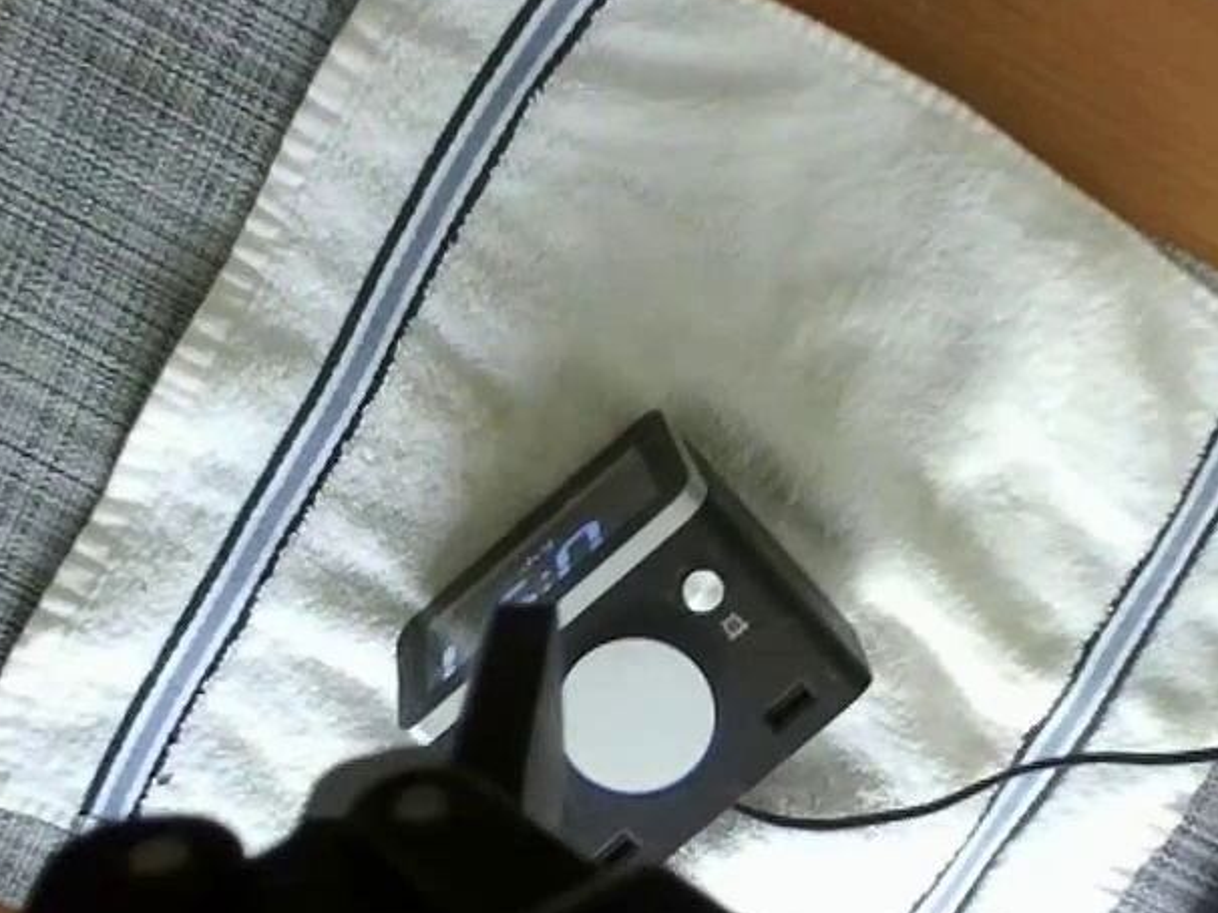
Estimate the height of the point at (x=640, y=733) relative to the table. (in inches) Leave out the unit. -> 2.8
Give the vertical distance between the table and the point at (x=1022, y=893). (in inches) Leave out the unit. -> 0.0
